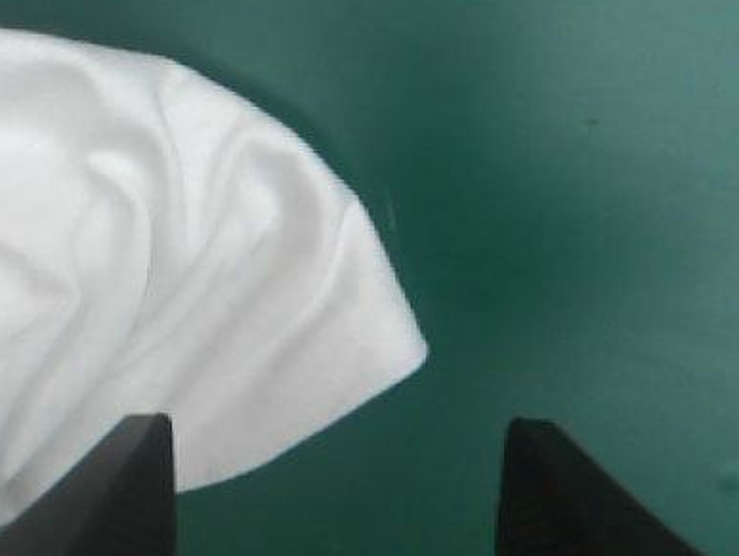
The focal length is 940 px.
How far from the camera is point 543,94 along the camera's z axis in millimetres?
153

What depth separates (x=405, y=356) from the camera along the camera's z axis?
6.35 inches

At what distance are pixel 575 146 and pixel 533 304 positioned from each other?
0.028 meters

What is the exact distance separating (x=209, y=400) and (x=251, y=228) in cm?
3.2

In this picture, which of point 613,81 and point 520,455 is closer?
point 520,455

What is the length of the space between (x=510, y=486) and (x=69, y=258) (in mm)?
85

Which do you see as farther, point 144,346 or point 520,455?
point 144,346

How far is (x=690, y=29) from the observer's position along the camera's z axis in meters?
0.148

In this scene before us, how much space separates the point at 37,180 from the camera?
0.155 m

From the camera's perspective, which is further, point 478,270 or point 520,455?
point 478,270

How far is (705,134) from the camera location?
15.2cm

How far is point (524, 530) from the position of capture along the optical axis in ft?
0.361

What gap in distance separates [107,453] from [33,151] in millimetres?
69

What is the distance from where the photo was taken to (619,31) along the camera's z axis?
149 millimetres

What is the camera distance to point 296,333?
6.31 inches

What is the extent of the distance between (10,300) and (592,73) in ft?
0.341

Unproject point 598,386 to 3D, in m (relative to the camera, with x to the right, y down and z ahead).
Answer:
(0.039, 0.019, 0.165)

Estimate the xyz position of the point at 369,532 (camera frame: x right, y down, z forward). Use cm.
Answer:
(0.0, 4.7, 17.8)

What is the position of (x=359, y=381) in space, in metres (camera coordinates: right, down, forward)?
(-0.002, 0.018, 0.163)

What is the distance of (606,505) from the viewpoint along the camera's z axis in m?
0.098
